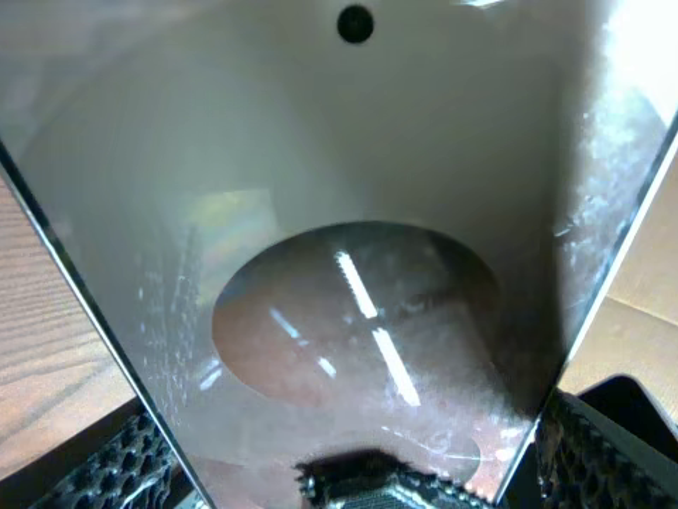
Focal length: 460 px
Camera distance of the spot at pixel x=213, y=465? 10.2 centimetres.
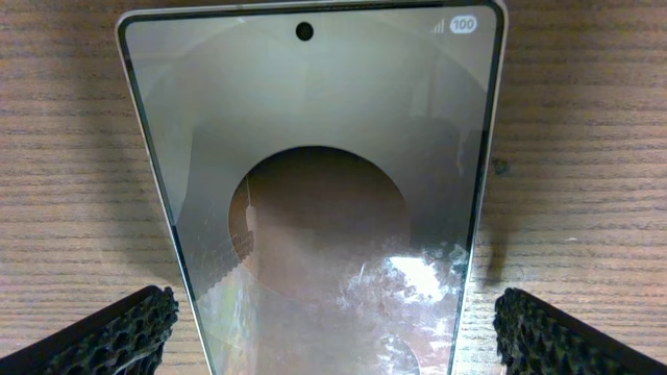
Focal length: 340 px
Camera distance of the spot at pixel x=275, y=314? 10.3 centimetres.
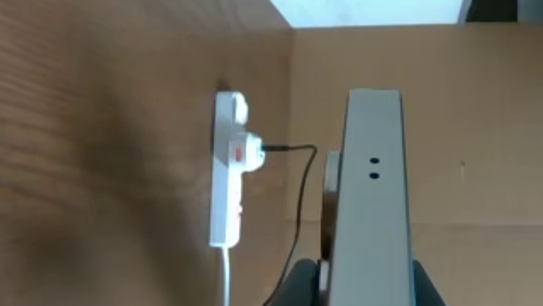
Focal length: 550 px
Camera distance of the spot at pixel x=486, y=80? 106.1 centimetres.
